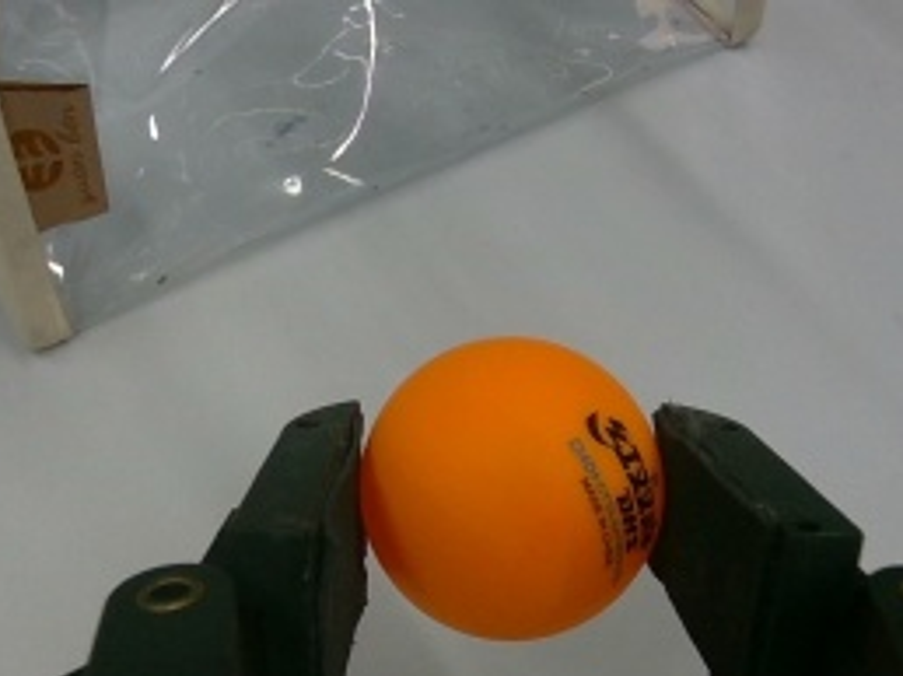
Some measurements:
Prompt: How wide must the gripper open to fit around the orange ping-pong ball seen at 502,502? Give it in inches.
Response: Roughly 1.3 in.

